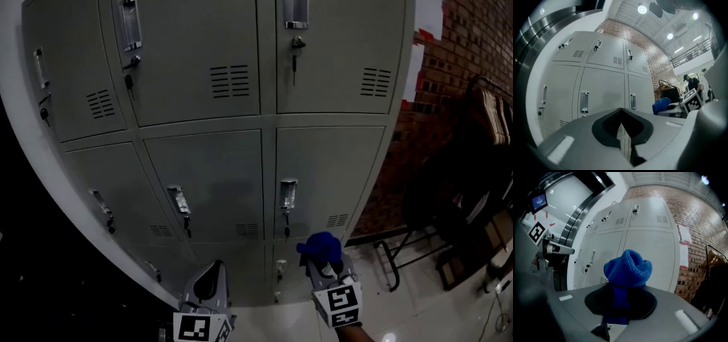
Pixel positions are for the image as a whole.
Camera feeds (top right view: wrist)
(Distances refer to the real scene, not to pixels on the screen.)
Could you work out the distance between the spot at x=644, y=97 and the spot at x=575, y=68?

Just about 51.9 cm.

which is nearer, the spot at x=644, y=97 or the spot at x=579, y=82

It looks like the spot at x=579, y=82 is nearer.

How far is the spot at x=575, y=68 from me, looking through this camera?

Somewhere near 22.9 cm.

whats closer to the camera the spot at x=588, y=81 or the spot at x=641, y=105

That would be the spot at x=588, y=81.

